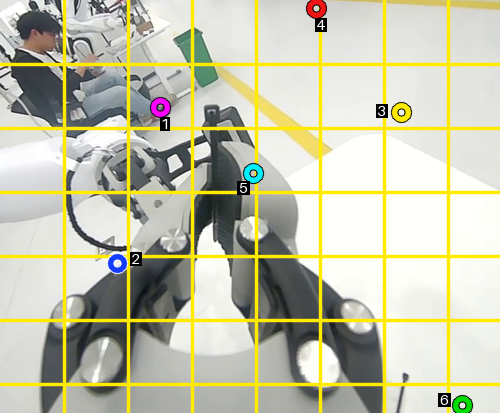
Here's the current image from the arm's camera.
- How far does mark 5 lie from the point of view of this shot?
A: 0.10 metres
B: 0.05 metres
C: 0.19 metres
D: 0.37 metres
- A
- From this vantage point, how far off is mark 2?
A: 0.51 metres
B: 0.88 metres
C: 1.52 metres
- C
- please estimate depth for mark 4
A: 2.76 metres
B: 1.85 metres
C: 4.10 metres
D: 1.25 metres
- A
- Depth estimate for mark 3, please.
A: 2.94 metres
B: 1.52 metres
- B
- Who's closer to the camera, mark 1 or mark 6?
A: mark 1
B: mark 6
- B
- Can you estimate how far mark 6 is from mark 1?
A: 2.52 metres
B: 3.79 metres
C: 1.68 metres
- A
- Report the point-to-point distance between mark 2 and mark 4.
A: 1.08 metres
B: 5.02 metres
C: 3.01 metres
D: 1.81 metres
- C
